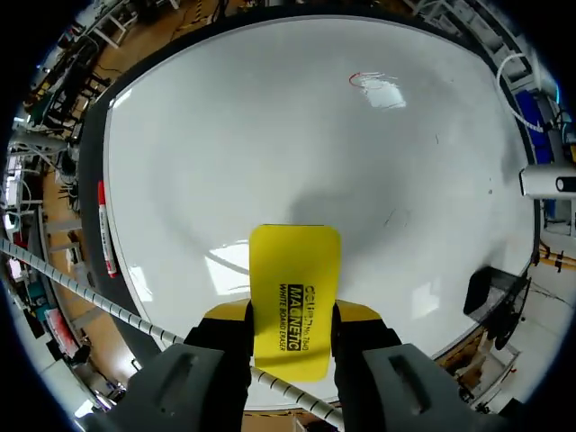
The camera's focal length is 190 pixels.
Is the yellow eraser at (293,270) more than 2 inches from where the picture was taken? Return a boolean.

true

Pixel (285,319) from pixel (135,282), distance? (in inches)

9.0 inches

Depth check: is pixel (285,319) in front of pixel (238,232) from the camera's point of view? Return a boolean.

true

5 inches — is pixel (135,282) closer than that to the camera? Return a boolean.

false

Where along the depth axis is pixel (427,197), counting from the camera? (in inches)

6.8 inches

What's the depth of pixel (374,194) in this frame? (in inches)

6.8 inches

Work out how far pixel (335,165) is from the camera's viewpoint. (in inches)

6.7 inches

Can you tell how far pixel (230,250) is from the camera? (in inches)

7.0 inches

